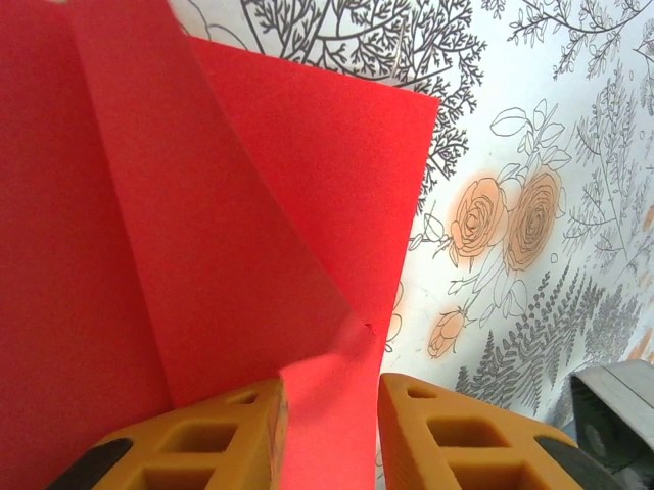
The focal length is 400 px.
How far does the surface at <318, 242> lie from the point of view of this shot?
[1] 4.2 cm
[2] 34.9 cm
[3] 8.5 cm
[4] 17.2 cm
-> [3] 8.5 cm
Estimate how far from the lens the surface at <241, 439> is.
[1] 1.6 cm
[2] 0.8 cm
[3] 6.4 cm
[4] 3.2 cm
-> [3] 6.4 cm
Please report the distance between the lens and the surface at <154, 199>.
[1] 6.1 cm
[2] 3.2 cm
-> [1] 6.1 cm
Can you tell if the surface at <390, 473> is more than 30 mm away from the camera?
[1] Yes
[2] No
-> [1] Yes
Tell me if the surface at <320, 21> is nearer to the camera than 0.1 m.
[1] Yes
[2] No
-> [1] Yes
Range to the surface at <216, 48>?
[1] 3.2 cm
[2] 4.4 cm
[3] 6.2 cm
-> [3] 6.2 cm
